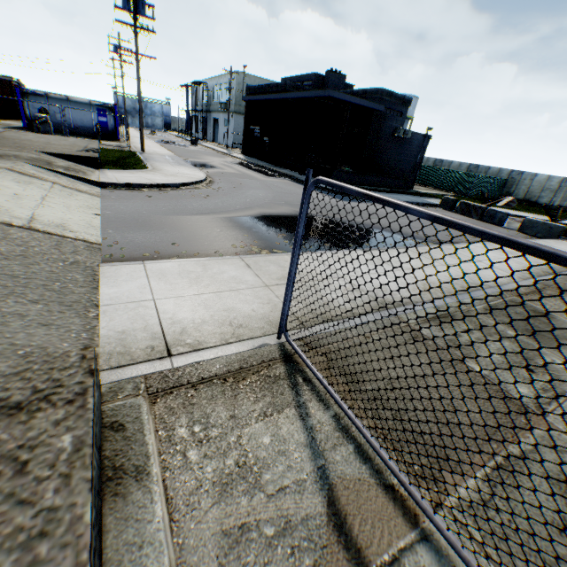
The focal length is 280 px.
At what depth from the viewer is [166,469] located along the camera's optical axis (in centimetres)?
225

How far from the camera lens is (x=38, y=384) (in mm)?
2182

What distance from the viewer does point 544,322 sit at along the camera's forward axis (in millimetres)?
5734

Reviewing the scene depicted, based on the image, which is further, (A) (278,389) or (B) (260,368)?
(B) (260,368)

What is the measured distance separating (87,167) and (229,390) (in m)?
13.5

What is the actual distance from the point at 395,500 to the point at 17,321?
13.9 ft

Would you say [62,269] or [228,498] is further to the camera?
[62,269]

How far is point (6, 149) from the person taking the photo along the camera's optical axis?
35.9 feet

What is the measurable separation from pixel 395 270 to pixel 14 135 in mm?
19817

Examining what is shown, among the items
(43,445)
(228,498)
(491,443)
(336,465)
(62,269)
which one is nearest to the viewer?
(43,445)

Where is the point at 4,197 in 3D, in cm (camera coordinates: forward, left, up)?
(635, 624, 193)

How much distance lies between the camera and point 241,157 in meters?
31.8

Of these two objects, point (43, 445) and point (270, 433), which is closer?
point (43, 445)

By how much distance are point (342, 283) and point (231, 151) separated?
121 ft

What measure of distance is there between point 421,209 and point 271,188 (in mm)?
15869

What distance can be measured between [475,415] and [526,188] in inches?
1539

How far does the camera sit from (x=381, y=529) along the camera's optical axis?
2.11 m

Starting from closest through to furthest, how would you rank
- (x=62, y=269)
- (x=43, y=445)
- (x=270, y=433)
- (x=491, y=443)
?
(x=43, y=445)
(x=270, y=433)
(x=491, y=443)
(x=62, y=269)

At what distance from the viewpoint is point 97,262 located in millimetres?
5438

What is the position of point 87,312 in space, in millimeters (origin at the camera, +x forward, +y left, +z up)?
(3762, 2604, -382)

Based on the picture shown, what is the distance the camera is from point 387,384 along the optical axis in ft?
11.4

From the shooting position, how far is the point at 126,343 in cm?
341

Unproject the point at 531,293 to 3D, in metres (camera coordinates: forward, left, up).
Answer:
(7.08, -6.18, -0.25)
